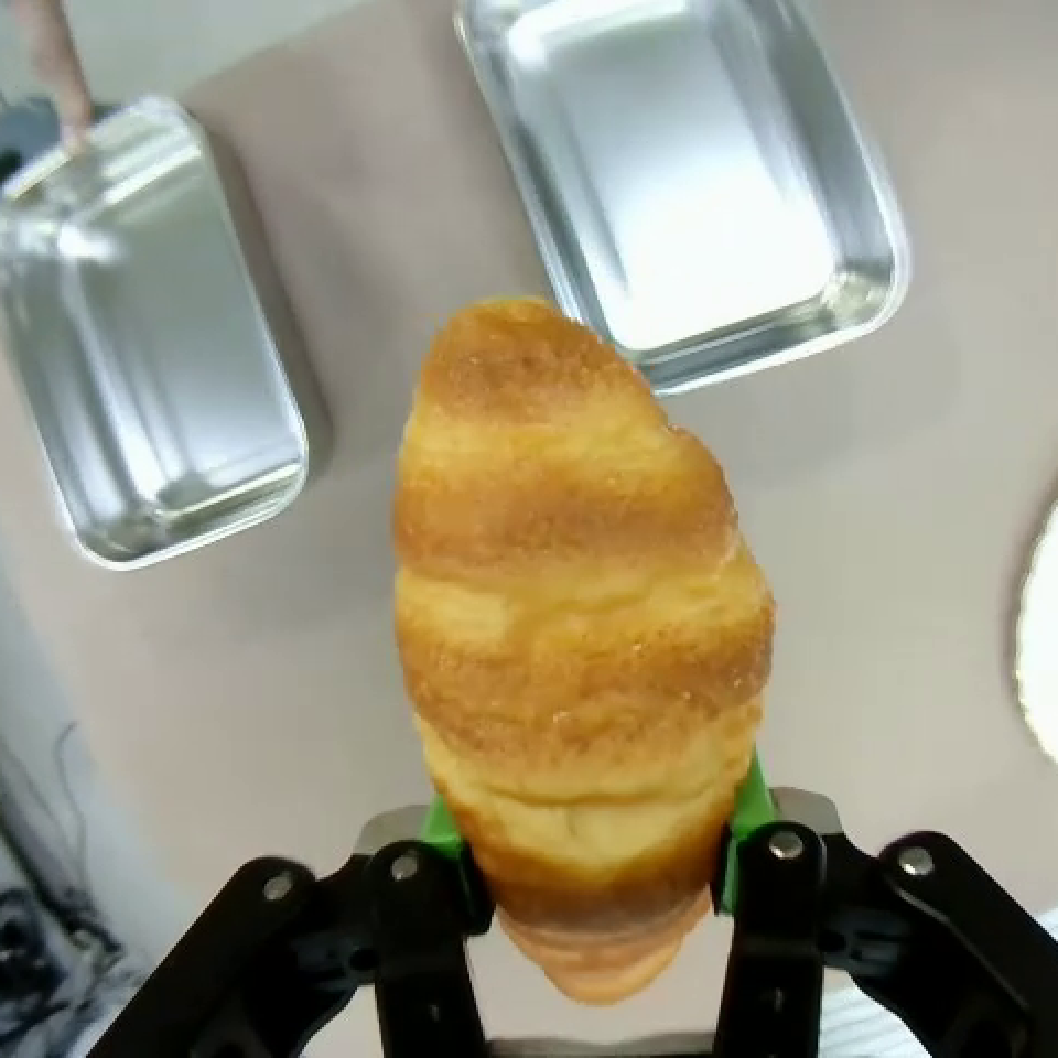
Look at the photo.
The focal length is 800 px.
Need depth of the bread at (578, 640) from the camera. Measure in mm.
103 millimetres.

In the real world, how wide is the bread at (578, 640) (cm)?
5.4 centimetres.

